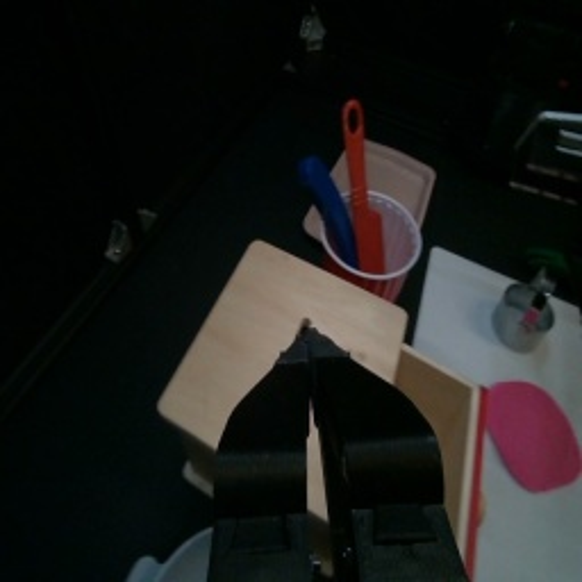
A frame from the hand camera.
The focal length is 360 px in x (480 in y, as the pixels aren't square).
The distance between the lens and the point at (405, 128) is 67.3 cm.
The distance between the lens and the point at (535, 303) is 39.2 cm.
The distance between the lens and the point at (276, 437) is 7.9 cm.
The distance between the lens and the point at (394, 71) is 75.7 cm.
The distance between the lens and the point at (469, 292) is 46.9 cm.
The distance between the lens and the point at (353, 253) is 35.9 cm.
